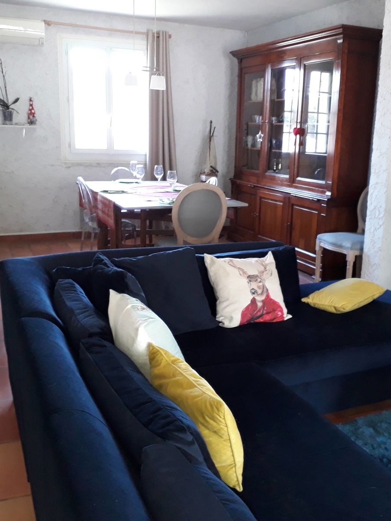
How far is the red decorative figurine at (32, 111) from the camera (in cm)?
587.1
